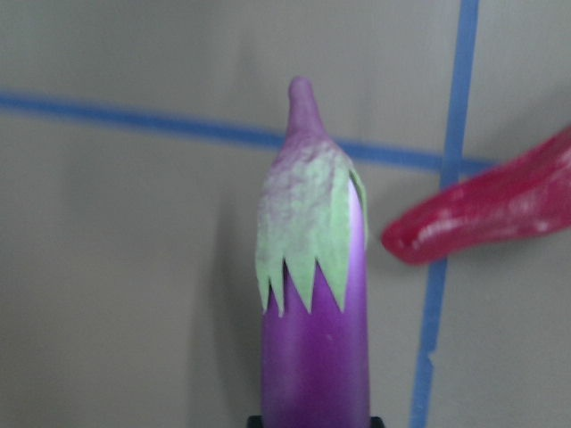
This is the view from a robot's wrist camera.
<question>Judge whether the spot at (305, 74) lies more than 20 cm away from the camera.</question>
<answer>Yes.</answer>
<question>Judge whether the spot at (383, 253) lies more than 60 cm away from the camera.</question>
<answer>No.</answer>
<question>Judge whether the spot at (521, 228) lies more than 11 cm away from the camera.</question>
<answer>Yes.</answer>
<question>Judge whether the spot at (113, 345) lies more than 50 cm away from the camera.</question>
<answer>No.</answer>
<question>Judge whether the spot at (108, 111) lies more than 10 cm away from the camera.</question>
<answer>Yes.</answer>
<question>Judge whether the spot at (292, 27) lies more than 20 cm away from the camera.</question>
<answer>Yes.</answer>
